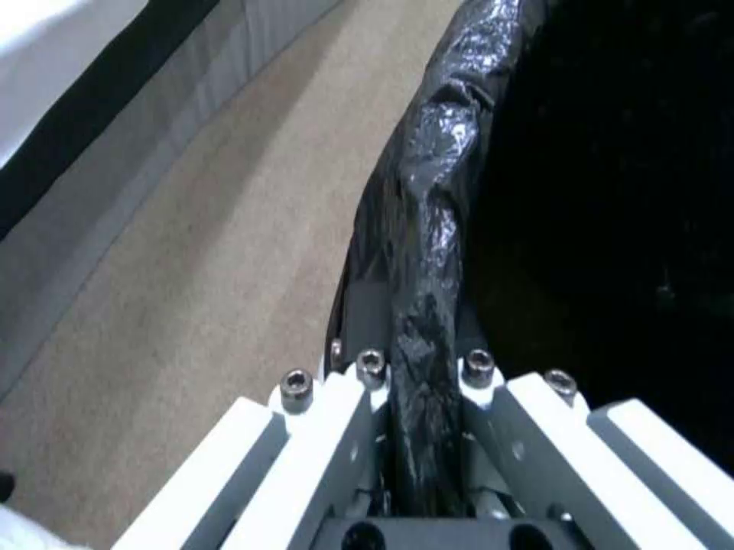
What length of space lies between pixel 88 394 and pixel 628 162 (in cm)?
57.4

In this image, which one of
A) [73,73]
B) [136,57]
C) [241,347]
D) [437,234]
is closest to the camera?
[437,234]

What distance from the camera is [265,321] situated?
1.718 feet

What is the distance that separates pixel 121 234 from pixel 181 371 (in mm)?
209

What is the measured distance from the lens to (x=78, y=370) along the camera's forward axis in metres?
0.47

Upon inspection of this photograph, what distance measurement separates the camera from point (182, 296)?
1.735 ft

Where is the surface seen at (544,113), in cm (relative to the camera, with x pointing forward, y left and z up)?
(17.7, -8.4, 5.7)

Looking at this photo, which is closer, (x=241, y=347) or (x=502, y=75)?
(x=502, y=75)

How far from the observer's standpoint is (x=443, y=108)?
0.10 m

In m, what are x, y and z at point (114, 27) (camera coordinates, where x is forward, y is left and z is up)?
(0.321, 0.221, 0.160)

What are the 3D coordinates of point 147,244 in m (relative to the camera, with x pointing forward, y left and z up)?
(0.560, 0.334, 0.031)

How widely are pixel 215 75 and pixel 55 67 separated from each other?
1.301 feet

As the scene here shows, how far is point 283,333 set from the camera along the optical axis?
0.52m

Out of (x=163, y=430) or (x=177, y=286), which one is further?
(x=177, y=286)

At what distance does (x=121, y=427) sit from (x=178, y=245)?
0.21 metres

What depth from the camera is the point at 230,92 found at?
697mm

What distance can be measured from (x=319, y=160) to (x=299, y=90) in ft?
0.50

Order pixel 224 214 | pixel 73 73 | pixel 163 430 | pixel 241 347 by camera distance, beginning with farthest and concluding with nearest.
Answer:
pixel 224 214
pixel 241 347
pixel 163 430
pixel 73 73

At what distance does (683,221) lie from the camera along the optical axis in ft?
0.60

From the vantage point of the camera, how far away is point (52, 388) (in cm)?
46.0

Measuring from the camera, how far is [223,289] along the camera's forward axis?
539mm

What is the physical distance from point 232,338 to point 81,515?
21.4cm

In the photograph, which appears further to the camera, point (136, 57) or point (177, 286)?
point (177, 286)
